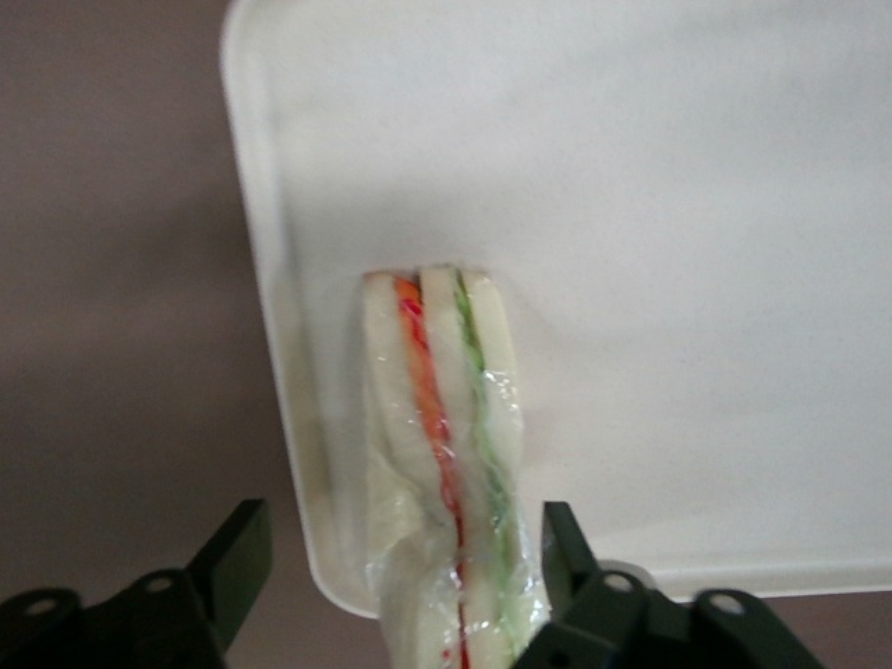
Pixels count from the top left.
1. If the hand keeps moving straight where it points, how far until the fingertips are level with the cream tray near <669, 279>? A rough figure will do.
6 centimeters
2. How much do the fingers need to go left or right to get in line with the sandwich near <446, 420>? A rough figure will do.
right by 1 centimeter
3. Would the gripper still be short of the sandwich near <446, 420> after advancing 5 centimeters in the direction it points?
no
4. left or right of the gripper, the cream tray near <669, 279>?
right
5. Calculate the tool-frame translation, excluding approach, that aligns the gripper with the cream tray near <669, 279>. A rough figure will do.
right by 10 centimeters, then up by 7 centimeters
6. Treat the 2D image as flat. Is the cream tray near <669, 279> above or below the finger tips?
above
